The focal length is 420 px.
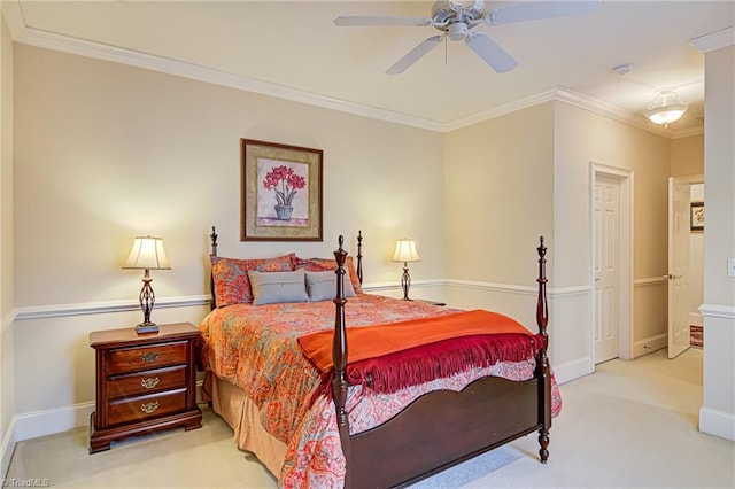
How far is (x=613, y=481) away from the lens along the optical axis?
234 centimetres

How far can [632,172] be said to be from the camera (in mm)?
4801

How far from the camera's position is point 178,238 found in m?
3.47

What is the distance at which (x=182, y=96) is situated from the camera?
3492 mm

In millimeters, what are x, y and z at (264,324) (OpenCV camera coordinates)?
(-638, 496, 2598)

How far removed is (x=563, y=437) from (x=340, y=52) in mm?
3216

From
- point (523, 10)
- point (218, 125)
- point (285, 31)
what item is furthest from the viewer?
point (218, 125)

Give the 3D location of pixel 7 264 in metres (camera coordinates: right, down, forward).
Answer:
(-2.26, 0.13, 2.62)

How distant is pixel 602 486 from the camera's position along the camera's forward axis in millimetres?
2301

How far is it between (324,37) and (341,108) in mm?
1438

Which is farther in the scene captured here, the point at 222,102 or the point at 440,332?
the point at 222,102

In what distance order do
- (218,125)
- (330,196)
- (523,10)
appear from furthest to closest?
(330,196), (218,125), (523,10)

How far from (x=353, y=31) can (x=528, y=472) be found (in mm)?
3006

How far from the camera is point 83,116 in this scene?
3100 mm

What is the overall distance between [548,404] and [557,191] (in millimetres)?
2209

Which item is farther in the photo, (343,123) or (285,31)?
(343,123)

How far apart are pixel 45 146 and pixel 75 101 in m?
0.40

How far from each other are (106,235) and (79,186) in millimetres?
398

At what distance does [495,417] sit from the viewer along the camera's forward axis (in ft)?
7.64

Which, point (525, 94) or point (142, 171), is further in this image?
point (525, 94)

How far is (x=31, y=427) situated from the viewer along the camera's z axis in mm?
2873

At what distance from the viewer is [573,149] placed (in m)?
4.17

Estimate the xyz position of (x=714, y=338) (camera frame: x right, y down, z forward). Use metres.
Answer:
(2.45, 0.66, 2.95)
